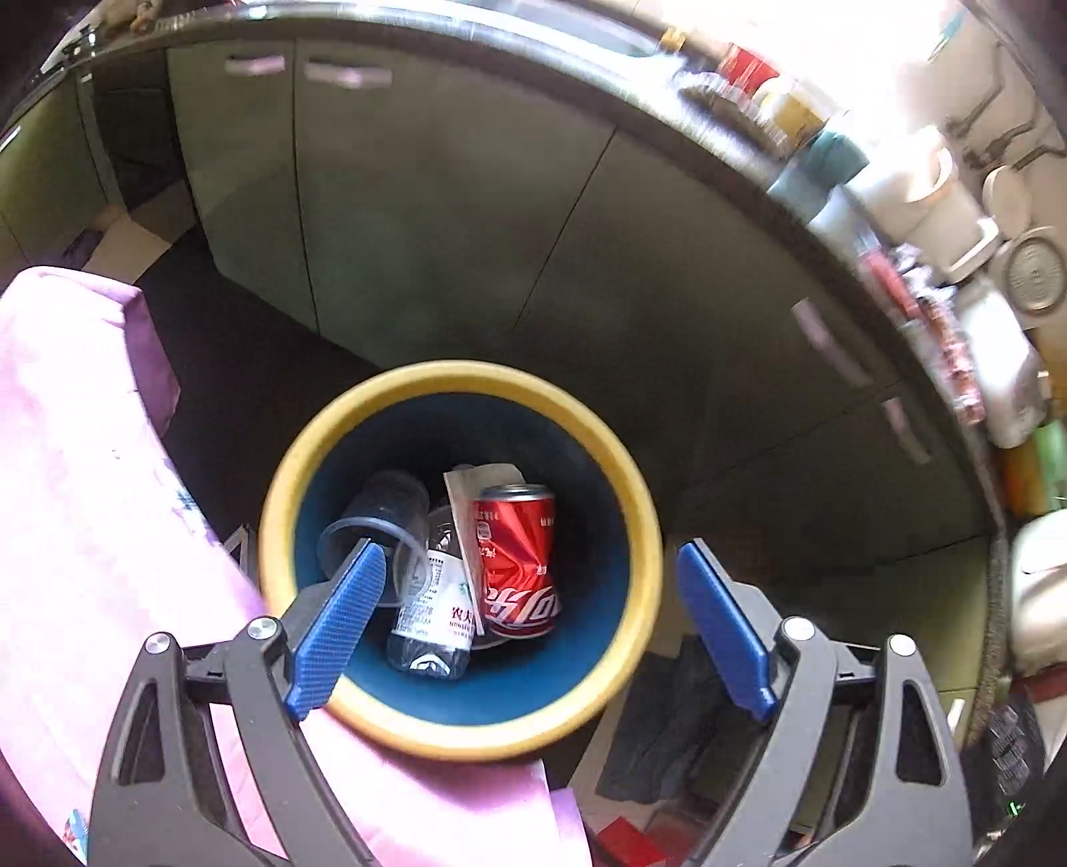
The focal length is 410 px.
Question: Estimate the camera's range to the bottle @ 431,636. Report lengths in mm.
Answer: roughly 257mm

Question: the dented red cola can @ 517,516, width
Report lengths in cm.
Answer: roughly 4.7cm

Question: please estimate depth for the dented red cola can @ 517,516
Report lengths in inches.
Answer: roughly 10.9in

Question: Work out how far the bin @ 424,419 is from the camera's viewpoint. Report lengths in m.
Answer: roughly 0.266m

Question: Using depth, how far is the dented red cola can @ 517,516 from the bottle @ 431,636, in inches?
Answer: roughly 4.2in

